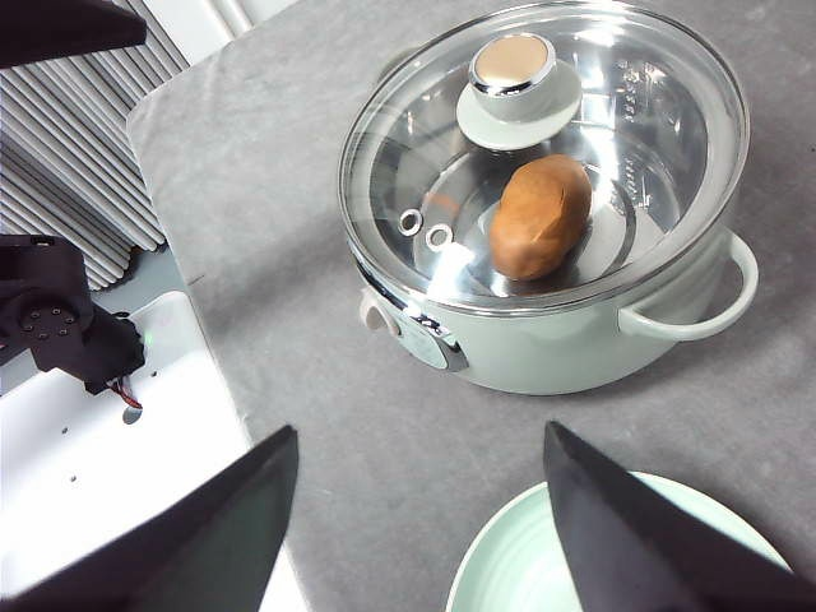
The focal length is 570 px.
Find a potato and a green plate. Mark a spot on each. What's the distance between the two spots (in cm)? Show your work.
Potato: at (539, 222), depth ≈ 36.3 cm
Green plate: at (514, 570), depth ≈ 35.8 cm
Gap in the image plane ≈ 21.7 cm
Depth gap = 36.3 − 35.8 = 0.5 cm
Total distance = √(gap in the image plane² + depth gap²) = √(21.7² + 0.5²) = 21.7 cm
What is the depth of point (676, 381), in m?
0.392
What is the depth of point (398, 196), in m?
0.423
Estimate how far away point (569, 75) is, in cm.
31.2
